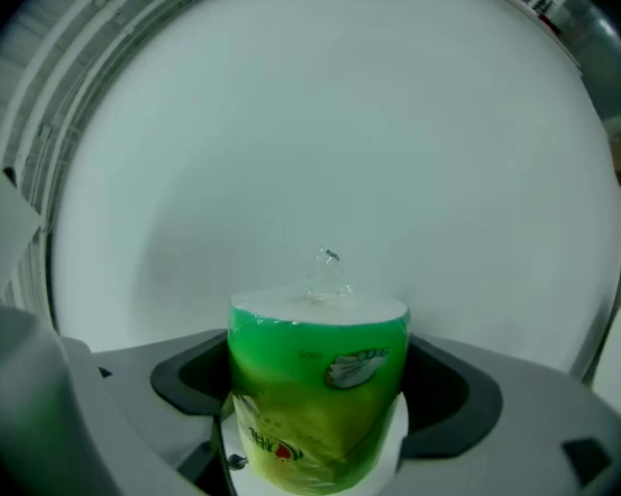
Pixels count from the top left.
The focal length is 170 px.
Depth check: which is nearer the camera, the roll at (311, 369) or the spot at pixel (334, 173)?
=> roll at (311, 369)
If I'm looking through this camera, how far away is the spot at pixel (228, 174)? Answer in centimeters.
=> 17.3
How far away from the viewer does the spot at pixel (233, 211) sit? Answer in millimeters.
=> 173
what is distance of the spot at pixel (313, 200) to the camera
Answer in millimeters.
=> 160
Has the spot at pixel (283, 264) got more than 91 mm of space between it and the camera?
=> Yes
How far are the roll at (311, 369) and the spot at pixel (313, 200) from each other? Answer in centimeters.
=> 13.8
